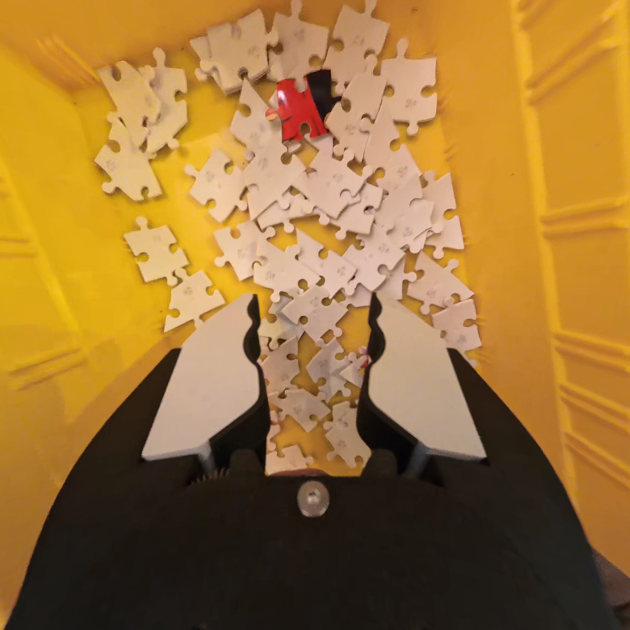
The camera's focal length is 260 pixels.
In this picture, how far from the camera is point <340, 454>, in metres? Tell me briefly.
Along the camera's viewing axis, point <340, 454> is 0.169 metres out.
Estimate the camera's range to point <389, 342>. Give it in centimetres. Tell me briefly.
The distance from the camera to point <389, 342> is 9.2 centimetres.
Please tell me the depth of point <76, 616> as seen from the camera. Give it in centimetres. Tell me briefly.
Relative to the camera, point <76, 616> sits at a depth of 3.7 centimetres.
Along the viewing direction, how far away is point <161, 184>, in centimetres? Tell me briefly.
The distance between the lens and point <161, 184> is 14.4 centimetres.
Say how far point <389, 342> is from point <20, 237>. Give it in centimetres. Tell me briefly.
The estimated distance from point <20, 237> to point <389, 342> is 14.4 centimetres.
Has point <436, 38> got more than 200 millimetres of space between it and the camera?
no
